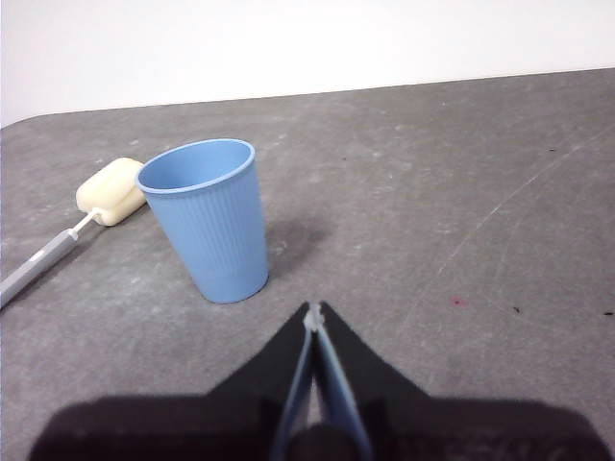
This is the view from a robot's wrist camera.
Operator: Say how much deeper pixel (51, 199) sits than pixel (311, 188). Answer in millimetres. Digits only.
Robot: 85
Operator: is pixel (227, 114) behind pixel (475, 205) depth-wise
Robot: Yes
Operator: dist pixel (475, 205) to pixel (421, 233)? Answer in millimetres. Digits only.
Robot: 63
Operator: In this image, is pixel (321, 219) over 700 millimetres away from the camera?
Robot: No
